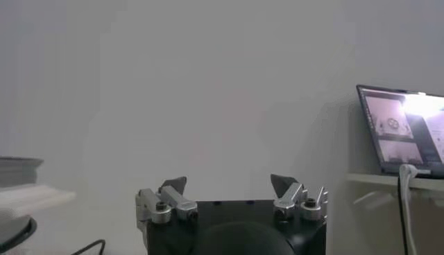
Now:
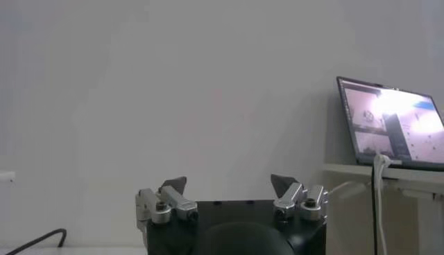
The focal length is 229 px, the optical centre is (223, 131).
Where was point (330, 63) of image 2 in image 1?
[349, 71]
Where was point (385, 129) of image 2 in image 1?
[412, 136]
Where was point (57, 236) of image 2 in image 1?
[97, 247]
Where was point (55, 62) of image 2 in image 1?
[92, 89]
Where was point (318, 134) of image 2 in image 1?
[341, 143]
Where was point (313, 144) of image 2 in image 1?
[336, 154]
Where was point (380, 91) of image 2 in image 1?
[404, 97]
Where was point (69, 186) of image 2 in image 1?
[106, 200]
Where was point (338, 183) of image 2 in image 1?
[363, 193]
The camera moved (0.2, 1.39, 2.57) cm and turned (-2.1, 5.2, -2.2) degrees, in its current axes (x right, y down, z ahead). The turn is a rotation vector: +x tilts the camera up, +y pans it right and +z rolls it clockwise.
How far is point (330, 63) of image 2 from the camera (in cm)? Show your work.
Same point in image 1: (349, 71)
Lens distortion: small
Without the rotation = (349, 71) rotated by (2.1, -5.2, 2.2) degrees = (326, 69)
Shift in y = 69 - 63 = 6 px, too small to triangulate
Depth by eye ≈ 70.8 cm
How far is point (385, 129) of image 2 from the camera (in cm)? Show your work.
Same point in image 1: (412, 136)
Lens distortion: small
Without the rotation = (412, 136) rotated by (2.1, -5.2, 2.2) degrees = (379, 134)
Shift in x = 379 - 385 = -6 px, too small to triangulate
Depth by eye ≈ 62.5 cm
